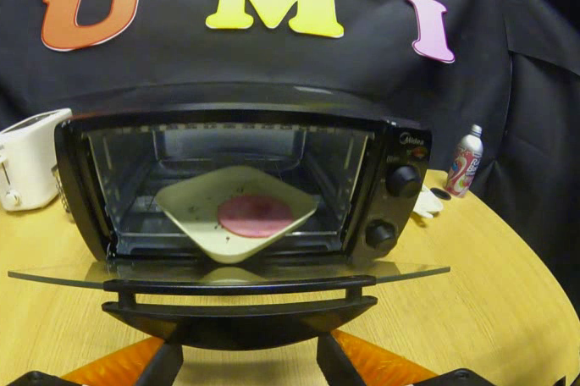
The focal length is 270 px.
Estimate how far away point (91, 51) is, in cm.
42.2
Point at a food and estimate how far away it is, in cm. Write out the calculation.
Position in the image: (252, 215)
Endpoints: (217, 216), (292, 216)
Size in pixels = 292 − 217 = 75 px
Real size ≈ 7.4 cm
Distance = focal length × real size ÷ size in pixels = 270 × 7.4 ÷ 75 = 26.6 cm
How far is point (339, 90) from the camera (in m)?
0.574
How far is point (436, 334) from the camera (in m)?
0.209
